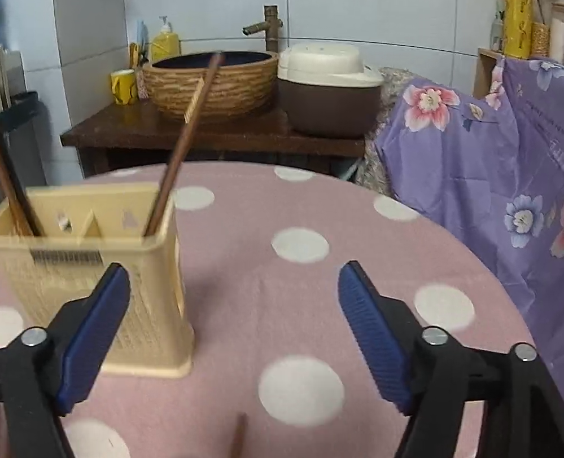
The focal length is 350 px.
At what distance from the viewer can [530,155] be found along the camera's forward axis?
736 mm

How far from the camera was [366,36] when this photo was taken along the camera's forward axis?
1.013 m

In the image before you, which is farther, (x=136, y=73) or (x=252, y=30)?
(x=136, y=73)

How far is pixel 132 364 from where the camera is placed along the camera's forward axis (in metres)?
0.270

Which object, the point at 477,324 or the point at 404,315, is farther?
the point at 477,324

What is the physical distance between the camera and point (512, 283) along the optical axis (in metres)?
0.673

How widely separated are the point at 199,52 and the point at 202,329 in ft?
3.132

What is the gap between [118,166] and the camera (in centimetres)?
89.2

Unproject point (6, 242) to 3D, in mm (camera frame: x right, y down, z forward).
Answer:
(-178, 17, 176)

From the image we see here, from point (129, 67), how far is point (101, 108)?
236mm

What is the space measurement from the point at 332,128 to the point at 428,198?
261 mm

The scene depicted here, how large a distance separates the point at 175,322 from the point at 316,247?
233 millimetres

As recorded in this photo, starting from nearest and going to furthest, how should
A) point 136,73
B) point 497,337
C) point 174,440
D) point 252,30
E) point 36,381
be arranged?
1. point 36,381
2. point 174,440
3. point 497,337
4. point 252,30
5. point 136,73

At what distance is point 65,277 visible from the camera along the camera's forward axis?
198 mm

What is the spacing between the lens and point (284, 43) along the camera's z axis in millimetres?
1046

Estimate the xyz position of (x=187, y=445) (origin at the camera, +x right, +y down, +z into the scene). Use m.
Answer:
(-0.066, 0.174, 0.228)

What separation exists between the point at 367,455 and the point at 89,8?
1205 mm

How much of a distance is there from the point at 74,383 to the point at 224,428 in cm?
21.9

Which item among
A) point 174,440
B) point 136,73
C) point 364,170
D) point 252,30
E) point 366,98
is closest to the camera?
point 174,440

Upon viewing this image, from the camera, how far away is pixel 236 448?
0.752 feet

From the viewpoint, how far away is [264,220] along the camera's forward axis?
487mm

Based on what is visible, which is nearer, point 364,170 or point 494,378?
point 494,378

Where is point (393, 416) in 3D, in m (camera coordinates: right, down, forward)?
(0.098, 0.161, 0.254)
